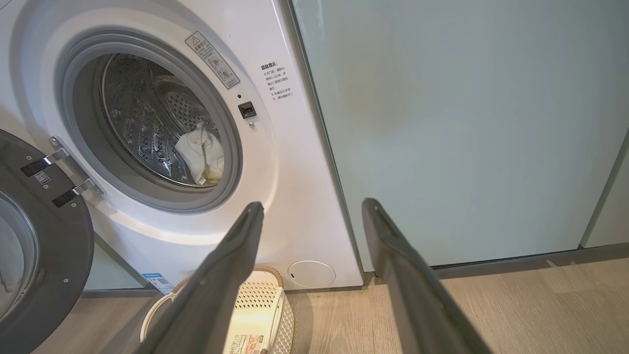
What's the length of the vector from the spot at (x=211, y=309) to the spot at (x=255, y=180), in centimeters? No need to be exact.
37 cm
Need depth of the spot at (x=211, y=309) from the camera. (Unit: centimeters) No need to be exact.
6 cm
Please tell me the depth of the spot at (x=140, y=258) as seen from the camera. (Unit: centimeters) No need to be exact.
59 cm
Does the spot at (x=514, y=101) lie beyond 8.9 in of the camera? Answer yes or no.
yes
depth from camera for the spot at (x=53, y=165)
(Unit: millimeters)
418 mm
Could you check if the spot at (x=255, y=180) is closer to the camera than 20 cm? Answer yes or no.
no
